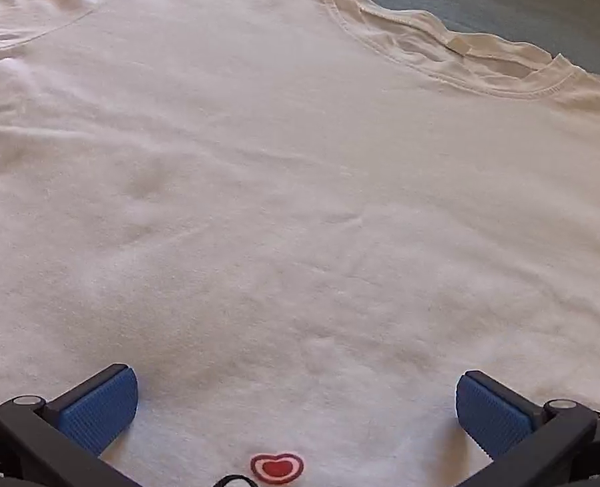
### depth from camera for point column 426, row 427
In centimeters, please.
14.9 centimeters

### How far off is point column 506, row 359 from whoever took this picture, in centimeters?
16.8 centimeters

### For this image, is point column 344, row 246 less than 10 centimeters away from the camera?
Nope

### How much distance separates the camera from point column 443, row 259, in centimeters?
19.3 centimeters

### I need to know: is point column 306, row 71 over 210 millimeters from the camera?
Yep

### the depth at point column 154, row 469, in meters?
0.131 meters

